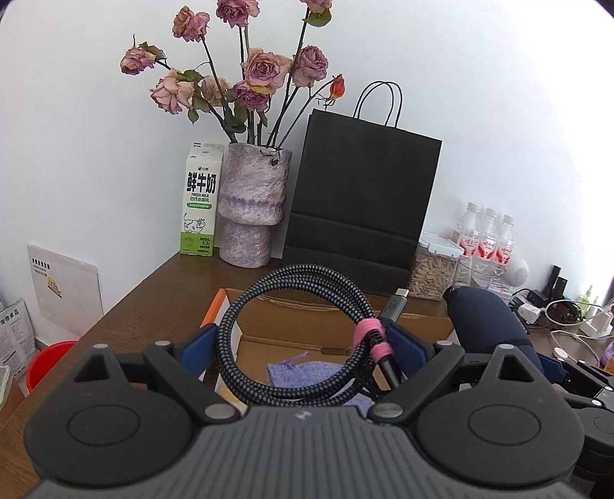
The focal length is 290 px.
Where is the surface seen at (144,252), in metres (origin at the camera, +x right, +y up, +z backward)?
(-0.434, 0.012, -0.693)

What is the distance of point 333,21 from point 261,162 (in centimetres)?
39.1

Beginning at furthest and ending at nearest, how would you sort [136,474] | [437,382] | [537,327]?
[537,327] → [437,382] → [136,474]

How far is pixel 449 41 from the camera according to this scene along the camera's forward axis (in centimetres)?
47.8

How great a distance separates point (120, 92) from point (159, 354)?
0.788m

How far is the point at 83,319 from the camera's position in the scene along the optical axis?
78.8 cm

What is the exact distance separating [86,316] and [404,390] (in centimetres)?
108.6

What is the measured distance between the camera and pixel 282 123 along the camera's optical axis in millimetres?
562

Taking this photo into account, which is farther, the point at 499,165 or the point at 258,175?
the point at 499,165

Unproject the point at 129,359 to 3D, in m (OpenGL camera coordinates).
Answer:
(-0.062, -0.036, -0.083)

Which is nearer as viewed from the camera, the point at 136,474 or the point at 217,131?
the point at 136,474

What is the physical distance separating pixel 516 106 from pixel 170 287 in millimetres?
897

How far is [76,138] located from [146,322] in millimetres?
674

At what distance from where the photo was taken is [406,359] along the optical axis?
0.379 ft

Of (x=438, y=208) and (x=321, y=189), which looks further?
(x=438, y=208)

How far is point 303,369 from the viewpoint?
0.777 ft

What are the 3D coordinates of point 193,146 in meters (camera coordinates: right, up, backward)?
(-0.228, 0.227, -0.531)

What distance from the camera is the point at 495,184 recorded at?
59.0 centimetres

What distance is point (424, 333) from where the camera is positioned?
1.202ft

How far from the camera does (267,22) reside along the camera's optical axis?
48.9 cm

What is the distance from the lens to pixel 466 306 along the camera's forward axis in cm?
19.4

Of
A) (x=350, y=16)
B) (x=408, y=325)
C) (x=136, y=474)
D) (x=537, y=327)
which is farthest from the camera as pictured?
(x=537, y=327)

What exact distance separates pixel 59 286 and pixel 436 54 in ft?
4.432
